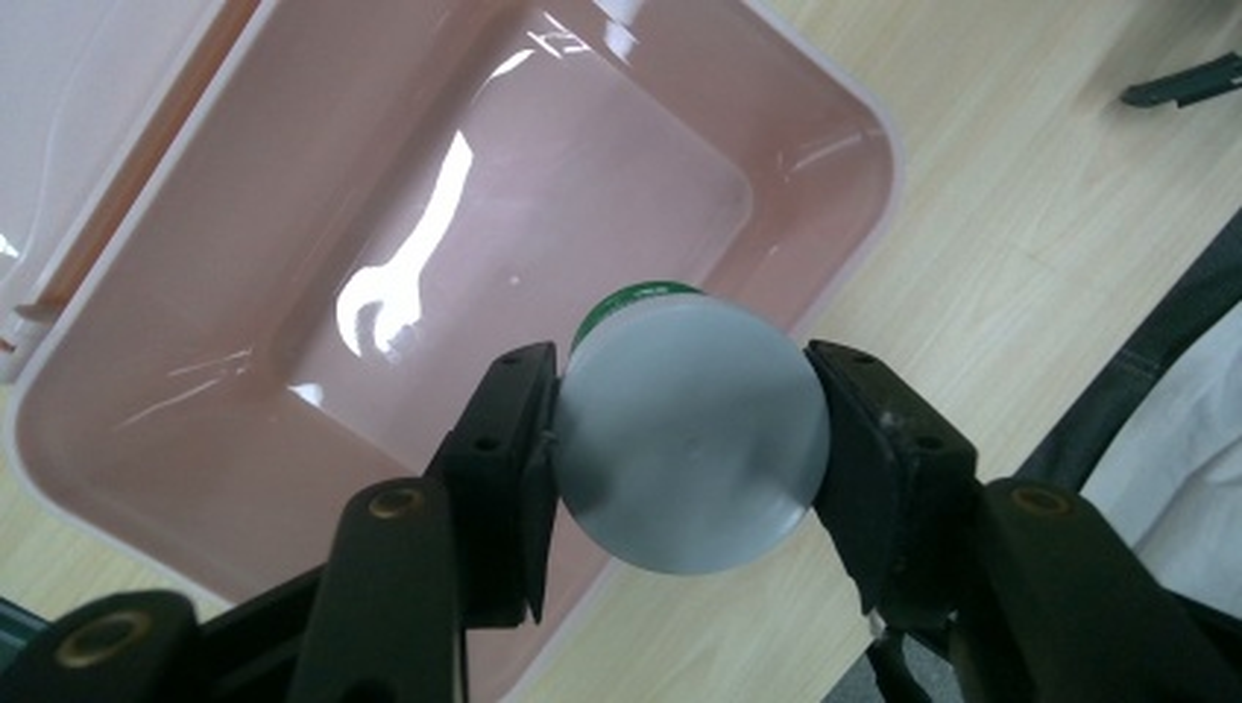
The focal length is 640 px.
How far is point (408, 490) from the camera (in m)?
0.07
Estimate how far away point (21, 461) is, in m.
0.17
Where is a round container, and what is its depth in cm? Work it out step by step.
Pixel: (692, 405)
Edges: (561, 392), (822, 479)
Apparent size = √((822 − 561)² + (479 − 392)²) = 275 px
True size ≈ 4.0 cm
Distance = focal length × true size / apparent size = 640 × 4.0 / 275 = 9.3 cm
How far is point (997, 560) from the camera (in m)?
0.06
